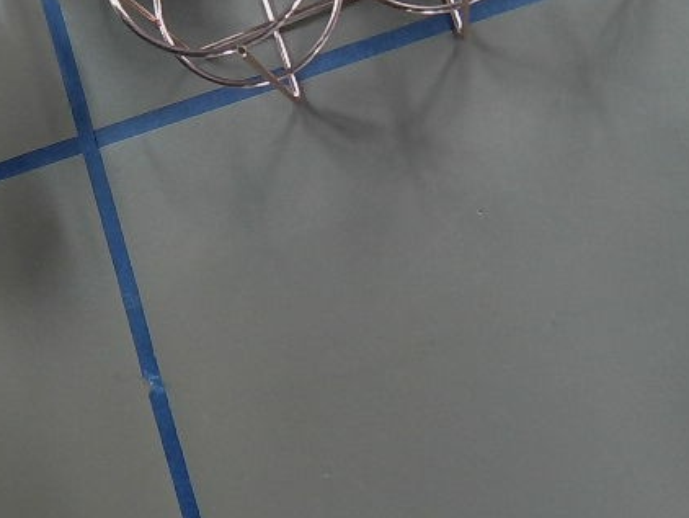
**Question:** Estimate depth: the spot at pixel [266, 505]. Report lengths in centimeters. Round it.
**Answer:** Around 40 centimeters.

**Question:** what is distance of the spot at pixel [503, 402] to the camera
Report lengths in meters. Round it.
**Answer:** 0.38 meters or so.

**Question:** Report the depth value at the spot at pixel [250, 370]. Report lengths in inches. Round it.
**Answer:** Roughly 16 inches from the viewpoint.

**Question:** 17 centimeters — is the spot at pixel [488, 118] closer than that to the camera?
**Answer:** No.

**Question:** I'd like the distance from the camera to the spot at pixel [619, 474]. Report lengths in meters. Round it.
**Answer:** It's roughly 0.38 meters from the lens.

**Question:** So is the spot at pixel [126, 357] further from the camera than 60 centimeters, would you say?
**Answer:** No.

